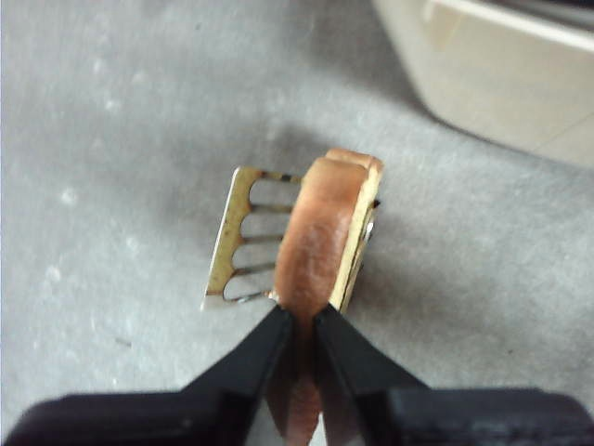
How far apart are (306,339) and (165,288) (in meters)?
0.223

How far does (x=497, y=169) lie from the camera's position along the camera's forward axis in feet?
0.744

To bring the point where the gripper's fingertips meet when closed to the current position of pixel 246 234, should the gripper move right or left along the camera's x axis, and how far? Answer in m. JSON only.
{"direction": "left", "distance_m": 0.037}

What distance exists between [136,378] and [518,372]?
269mm

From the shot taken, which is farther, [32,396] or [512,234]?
[32,396]

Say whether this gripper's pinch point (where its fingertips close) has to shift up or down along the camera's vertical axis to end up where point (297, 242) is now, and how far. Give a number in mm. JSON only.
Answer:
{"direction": "up", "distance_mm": 22}

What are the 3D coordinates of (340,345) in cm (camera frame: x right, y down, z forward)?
(0.8, 2.8, 9.7)

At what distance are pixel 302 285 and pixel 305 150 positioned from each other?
0.165 m

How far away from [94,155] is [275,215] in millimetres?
163

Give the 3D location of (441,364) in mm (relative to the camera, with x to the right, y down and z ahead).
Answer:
(79, 81, 244)

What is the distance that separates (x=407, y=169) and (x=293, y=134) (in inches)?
2.96

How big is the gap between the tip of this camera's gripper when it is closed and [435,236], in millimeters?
133

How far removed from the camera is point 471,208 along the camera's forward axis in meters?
0.233

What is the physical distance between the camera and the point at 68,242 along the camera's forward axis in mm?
346

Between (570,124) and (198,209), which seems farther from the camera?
(198,209)

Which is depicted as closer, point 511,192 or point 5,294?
point 511,192

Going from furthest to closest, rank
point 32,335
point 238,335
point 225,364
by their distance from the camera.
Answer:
point 32,335 → point 238,335 → point 225,364

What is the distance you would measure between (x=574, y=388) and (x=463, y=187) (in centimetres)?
12.0

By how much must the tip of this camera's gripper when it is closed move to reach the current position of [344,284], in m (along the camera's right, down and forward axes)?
(0.019, 0.002, 0.067)

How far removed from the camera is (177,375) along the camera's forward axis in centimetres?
31.5

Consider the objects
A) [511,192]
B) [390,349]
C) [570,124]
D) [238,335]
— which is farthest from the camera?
[238,335]

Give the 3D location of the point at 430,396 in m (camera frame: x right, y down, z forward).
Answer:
(0.017, 0.023, 0.056)

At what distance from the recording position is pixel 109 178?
32.5cm

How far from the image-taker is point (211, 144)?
0.950ft

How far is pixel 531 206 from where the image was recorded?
0.222 metres

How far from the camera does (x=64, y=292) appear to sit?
0.352 metres

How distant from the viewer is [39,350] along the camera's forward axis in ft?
1.210
